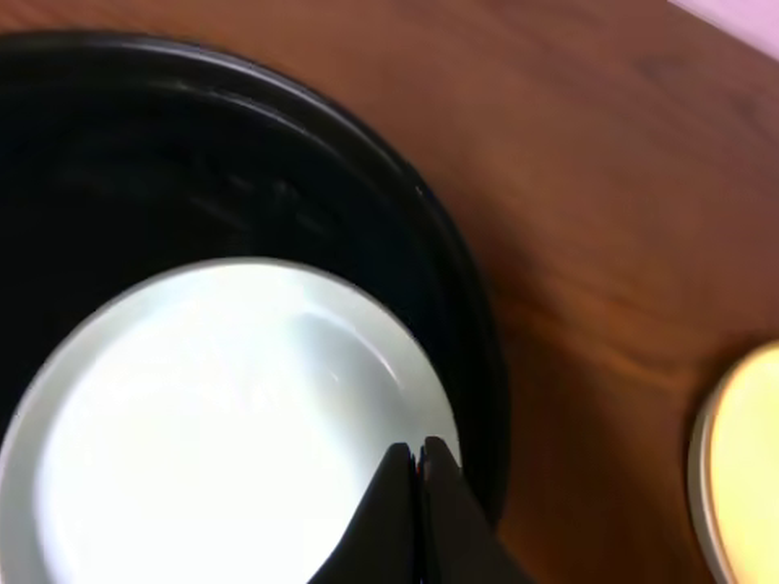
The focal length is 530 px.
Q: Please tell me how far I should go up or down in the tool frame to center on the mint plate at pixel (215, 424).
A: You'd move 0.084 metres down.
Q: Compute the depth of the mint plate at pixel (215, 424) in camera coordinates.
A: Somewhere near 0.240 metres.
